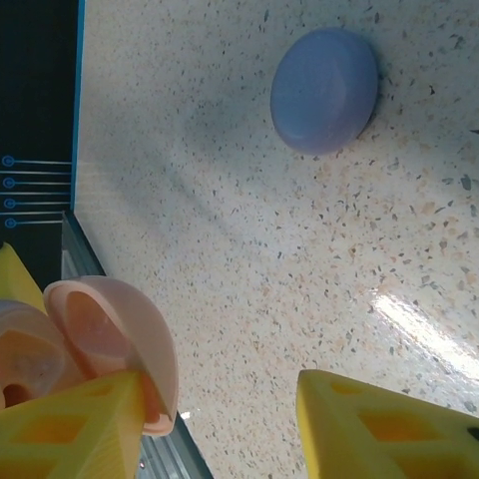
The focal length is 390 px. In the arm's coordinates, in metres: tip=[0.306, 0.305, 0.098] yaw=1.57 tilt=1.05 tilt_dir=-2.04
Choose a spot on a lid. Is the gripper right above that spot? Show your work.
Lid: pixel (128, 349)
Going straight down, the gripper lands at: (219, 388)
Error right in the image: about -0.008 m
Error up in the image: about 0.011 m
Image right, in the arm's axes = (cos(yaw), sin(yaw)) = (cos(1.57), sin(1.57)) = (0.001, 1.000)
Image up, in the arm's axes = (-sin(yaw), cos(yaw)) = (-1.000, 0.001)
Move = error right * image right + error up * image up = -0.008 * (0.001, 1.000) + 0.011 * (-1.000, 0.001) = (-0.011, -0.008) m
Goal = tip + move = (0.306, 0.305) + (-0.011, -0.008) = (0.295, 0.297) m
Length of the move = sqrt((-0.011)^2 + (-0.008)^2) = 0.014 m
Lined up (within 0.02 m)? 0.014 < 0.02, so yes
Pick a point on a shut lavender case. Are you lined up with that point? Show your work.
Shut lavender case: pixel (324, 90)
Going straight down, the gripper lands at: (219, 388)
Error right in the image: about -0.027 m (as if seen from straight overhead; perspective puts the point's pixel right of the landing spot)
Error up in the image: about 0.089 m
Image right, in the arm's axes = (cos(yaw), sin(yaw)) = (cos(1.57), sin(1.57)) = (0.001, 1.000)
Image up, in the arm's axes = (-sin(yaw), cos(yaw)) = (-1.000, 0.001)
Move = error right * image right + error up * image up = -0.027 * (0.001, 1.000) + 0.089 * (-1.000, 0.001) = (-0.089, -0.027) m
Goal = tip + move = (0.306, 0.305) + (-0.089, -0.027) = (0.217, 0.278) m
Length of the move = sqrt((-0.089)^2 + (-0.027)^2) = 0.093 m
Lined up (within 0.02 m)? 0.093 >= 0.02, so no
